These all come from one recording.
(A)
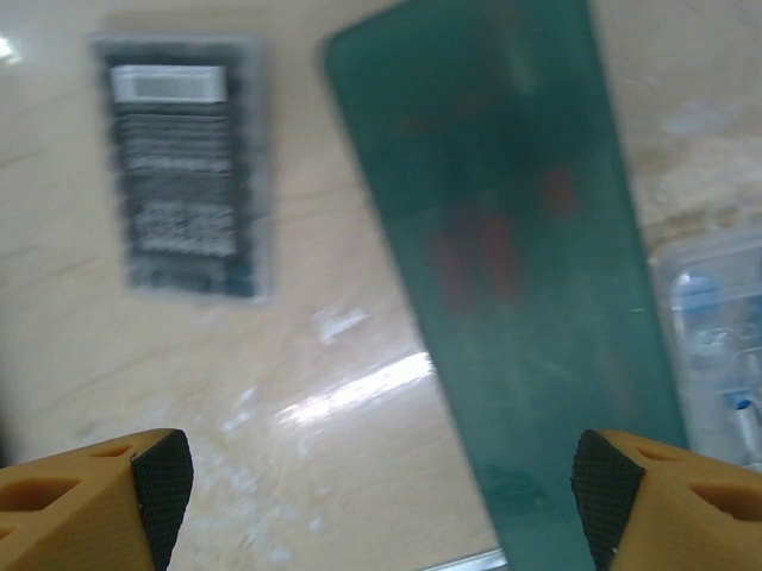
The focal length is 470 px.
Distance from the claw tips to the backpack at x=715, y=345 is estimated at 0.127 meters.
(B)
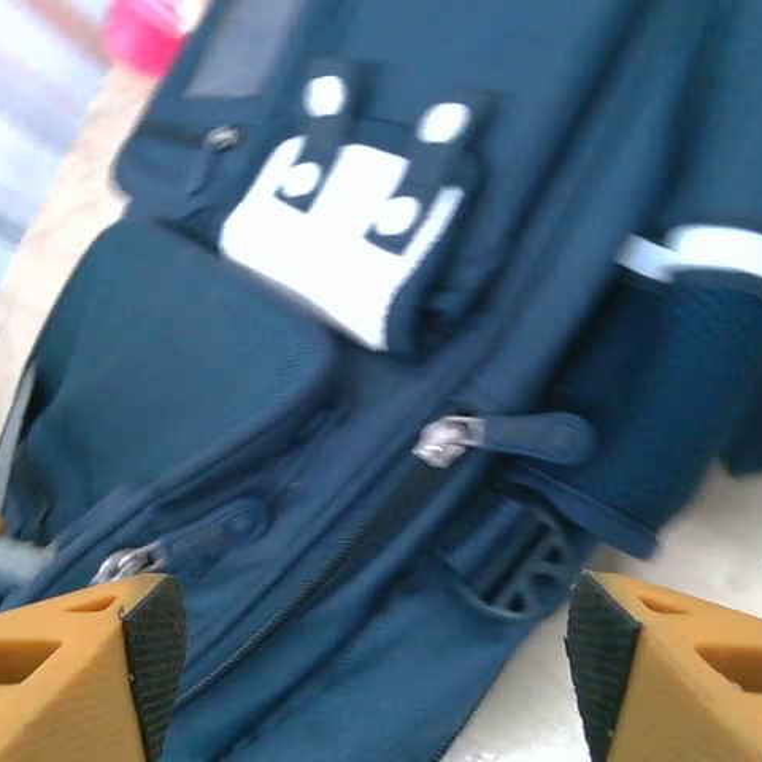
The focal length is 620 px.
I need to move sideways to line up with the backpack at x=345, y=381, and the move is 0.012 meters to the left.
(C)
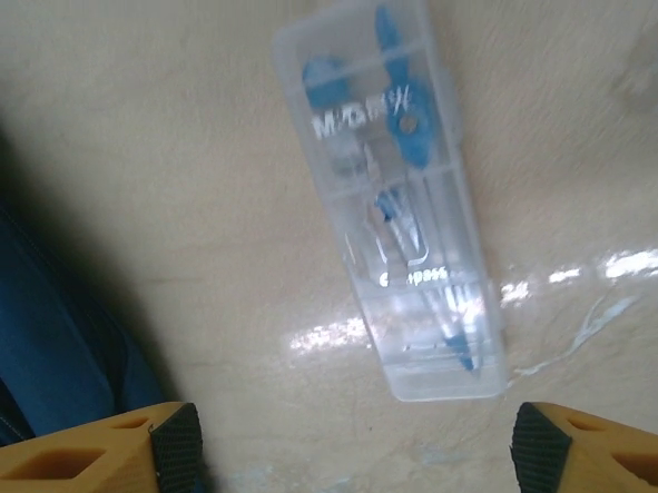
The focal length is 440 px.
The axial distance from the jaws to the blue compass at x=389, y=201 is 0.067 meters.
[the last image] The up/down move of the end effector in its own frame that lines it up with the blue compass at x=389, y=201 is 0.030 meters up.
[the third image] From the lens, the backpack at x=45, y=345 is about 0.152 meters away.
